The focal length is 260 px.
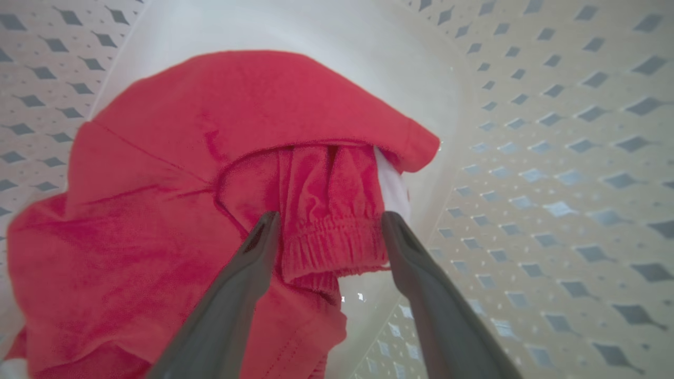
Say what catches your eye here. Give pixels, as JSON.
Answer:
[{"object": "clothing", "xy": [210, 131]}, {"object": "basket", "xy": [553, 158]}, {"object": "gathered elastic hem", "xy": [332, 247]}]

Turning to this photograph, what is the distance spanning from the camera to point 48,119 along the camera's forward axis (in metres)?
0.110
